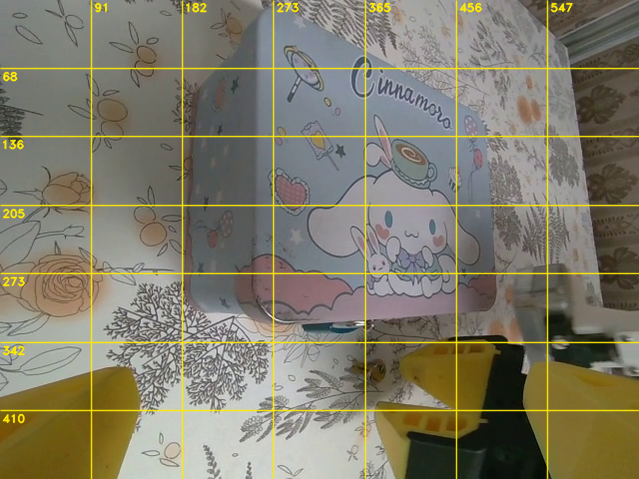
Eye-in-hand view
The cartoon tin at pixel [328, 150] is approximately 0.126 meters in width.
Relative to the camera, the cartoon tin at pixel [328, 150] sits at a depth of 0.166 meters.
